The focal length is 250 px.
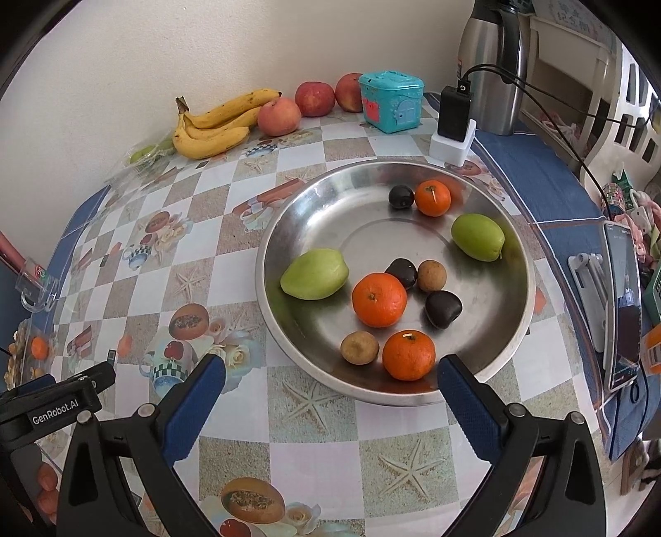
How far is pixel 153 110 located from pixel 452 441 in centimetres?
73.9

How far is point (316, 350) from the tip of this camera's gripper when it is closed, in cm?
4.6

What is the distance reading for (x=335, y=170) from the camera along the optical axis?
0.242 meters

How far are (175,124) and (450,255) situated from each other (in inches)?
23.80

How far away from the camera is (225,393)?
18.1 cm

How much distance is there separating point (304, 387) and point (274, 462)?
6.4cm

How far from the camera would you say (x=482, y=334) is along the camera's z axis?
0.554 feet

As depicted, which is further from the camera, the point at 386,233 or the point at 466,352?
the point at 386,233

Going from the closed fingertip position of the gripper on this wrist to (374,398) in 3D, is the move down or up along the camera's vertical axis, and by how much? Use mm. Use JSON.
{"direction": "down", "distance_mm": 31}

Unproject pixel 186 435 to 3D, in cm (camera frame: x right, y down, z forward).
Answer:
(-4.9, 5.2, 6.6)

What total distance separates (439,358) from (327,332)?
0.088 metres

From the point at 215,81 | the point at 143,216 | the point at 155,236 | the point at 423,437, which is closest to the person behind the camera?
the point at 423,437

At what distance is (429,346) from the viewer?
15.2 centimetres

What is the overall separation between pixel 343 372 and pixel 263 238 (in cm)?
12.8

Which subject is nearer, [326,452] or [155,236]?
[326,452]

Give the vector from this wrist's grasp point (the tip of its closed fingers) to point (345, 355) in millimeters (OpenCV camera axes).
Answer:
(10, 12, 40)

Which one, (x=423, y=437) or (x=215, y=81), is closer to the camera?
(x=423, y=437)

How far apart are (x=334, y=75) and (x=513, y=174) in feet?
1.239

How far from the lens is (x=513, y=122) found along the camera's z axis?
29.0 centimetres

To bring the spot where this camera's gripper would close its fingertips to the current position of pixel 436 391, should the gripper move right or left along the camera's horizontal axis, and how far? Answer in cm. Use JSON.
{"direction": "right", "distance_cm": 6.3}

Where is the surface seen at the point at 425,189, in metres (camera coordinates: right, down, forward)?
(0.091, -0.090, 0.216)

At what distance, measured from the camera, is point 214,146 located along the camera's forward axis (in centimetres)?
35.3

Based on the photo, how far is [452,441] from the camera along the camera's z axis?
139 mm

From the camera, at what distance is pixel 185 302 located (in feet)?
0.763

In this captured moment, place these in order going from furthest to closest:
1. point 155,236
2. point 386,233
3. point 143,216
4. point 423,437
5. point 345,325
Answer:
point 143,216
point 155,236
point 386,233
point 345,325
point 423,437

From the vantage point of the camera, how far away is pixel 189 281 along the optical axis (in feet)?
0.804

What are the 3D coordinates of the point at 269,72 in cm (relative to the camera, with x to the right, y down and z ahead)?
(-11.8, -41.6, 36.0)
